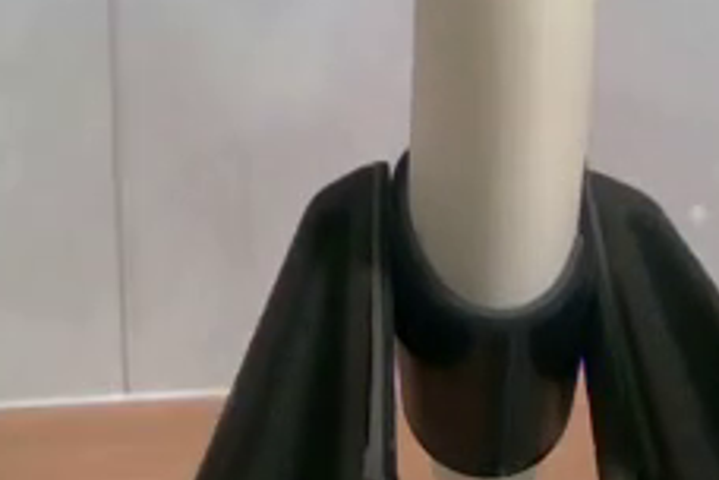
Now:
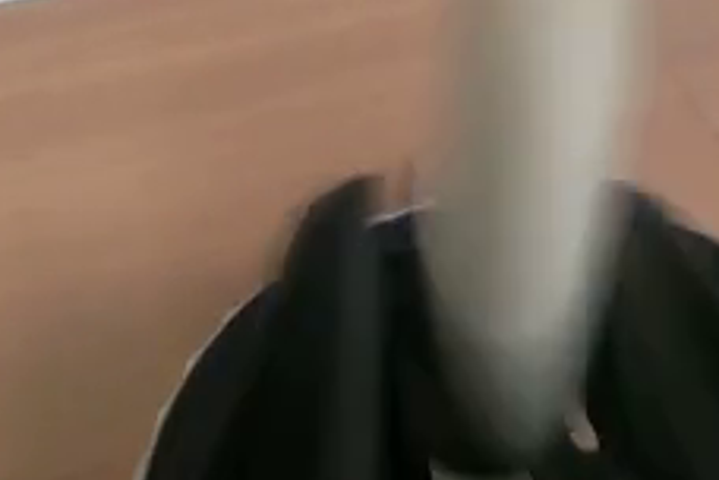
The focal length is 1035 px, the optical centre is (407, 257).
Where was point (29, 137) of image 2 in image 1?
out of view
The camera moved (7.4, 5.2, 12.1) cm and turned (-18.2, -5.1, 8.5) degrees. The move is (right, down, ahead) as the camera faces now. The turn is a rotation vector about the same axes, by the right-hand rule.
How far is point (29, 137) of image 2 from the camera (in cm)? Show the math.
In image 1: out of view, so can't triangulate
Estimated depth ≈ 52.8 cm
